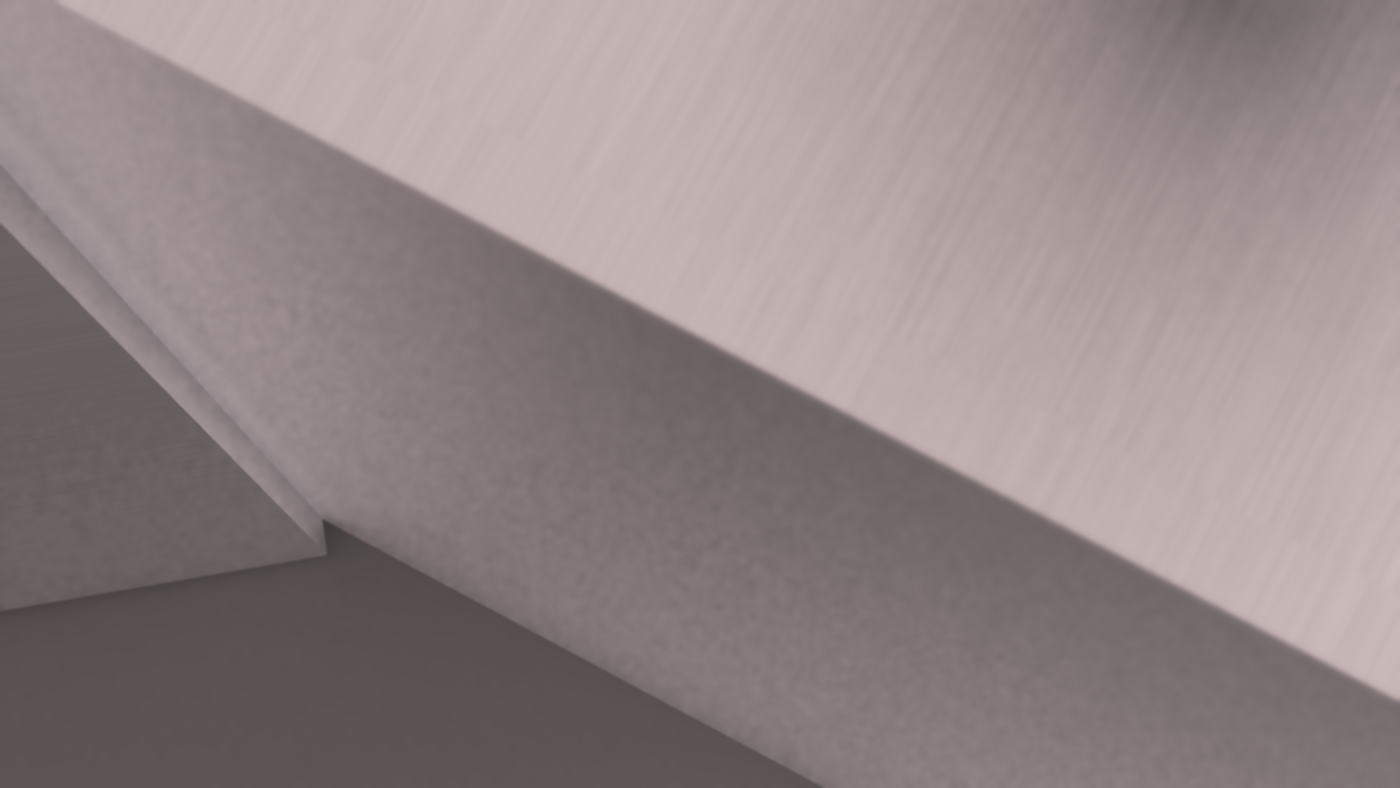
[request] Is the point at <754, 88> less than 0.2 metres from the camera?
[reply] No.
[request] Which is farther out, the point at <779, 543> or the point at <1127, 35>?
[reply] The point at <779, 543>.
[request] Is the separation between the point at <1351, 414> and the camera under 0.3 metres?
[reply] Yes.
[request] What's the depth to the point at <480, 577>?
[reply] 0.59 metres.
[request] the depth at the point at <799, 519>?
[reply] 0.30 metres.
